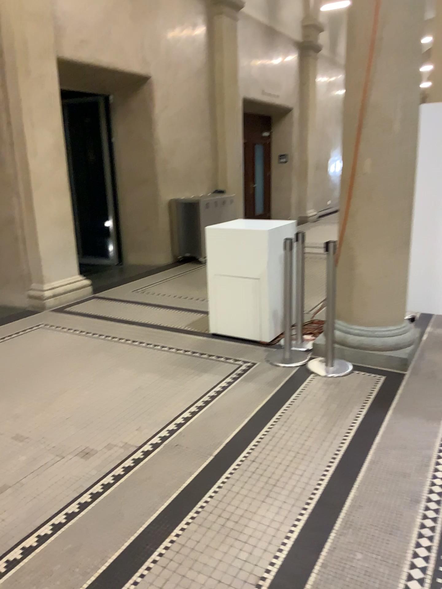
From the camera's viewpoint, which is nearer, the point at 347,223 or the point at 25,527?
the point at 25,527

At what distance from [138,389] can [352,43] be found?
9.34ft

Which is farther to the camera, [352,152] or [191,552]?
[352,152]

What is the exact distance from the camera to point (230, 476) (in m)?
2.42

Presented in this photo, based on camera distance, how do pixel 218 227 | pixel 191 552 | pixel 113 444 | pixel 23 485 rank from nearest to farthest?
pixel 191 552
pixel 23 485
pixel 113 444
pixel 218 227

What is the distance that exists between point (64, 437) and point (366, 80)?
3004 millimetres

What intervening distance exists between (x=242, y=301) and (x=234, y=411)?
136 cm

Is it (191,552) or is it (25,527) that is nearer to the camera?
(191,552)

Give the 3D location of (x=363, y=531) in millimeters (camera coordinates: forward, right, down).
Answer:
(2033, 596, 1010)

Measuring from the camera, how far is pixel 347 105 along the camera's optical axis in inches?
142

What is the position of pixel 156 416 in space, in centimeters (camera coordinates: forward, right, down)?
(301, -39, 79)

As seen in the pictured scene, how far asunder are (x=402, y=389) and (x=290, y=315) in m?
1.29

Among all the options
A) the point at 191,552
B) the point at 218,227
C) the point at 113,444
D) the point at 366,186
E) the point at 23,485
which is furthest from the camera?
the point at 218,227

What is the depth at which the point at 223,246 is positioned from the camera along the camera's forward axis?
13.9 feet

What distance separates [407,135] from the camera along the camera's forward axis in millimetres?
3387

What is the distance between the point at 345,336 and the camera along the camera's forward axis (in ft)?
12.3

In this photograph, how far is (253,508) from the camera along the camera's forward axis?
2.19m

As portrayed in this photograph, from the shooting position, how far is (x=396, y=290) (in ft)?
12.0

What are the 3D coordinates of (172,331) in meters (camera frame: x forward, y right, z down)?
(4.50, -0.43, 0.40)

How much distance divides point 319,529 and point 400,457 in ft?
2.30

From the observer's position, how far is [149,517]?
7.05 ft

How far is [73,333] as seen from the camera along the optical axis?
14.7ft

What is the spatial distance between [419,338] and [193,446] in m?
2.15
